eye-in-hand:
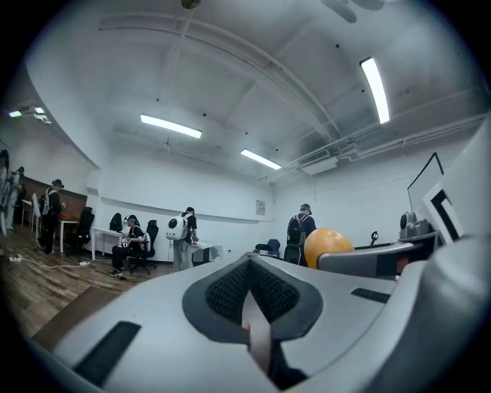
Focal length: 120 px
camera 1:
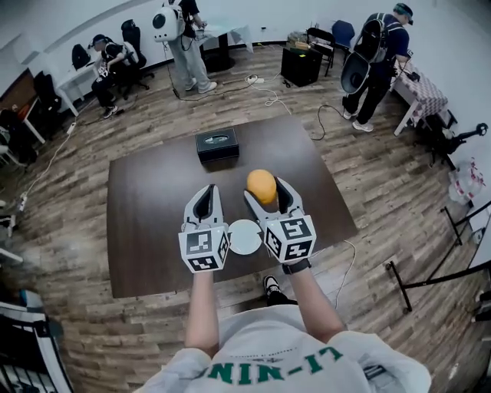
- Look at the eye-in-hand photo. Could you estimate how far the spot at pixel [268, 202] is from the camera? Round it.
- 5.1 m
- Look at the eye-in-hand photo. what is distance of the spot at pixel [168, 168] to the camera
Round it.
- 3.2 m
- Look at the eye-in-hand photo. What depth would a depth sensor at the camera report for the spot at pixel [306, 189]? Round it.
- 3.9 m
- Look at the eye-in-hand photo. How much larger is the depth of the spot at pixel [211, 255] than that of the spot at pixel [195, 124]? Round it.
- 0.6 m
